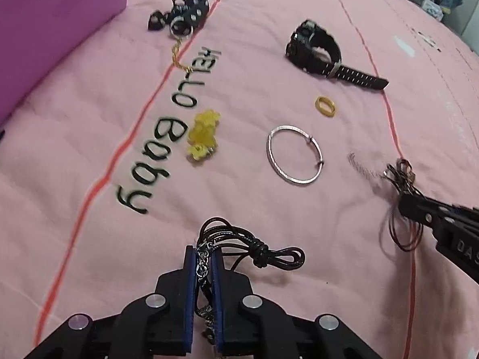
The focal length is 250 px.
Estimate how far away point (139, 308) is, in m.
0.07
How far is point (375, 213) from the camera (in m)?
0.15
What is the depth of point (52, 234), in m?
0.14
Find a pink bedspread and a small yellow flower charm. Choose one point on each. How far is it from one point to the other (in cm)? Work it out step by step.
Pink bedspread: at (20, 244), depth ≈ 13.1 cm
Small yellow flower charm: at (202, 139), depth ≈ 17.4 cm
Difference in the image plane ≈ 14.2 cm
Depth difference = 17.4 - 13.1 = 4.3 cm
Straight-line distance = √(difference in the image plane² + depth difference²) = √(14.2² + 4.3²) = 14.8 cm
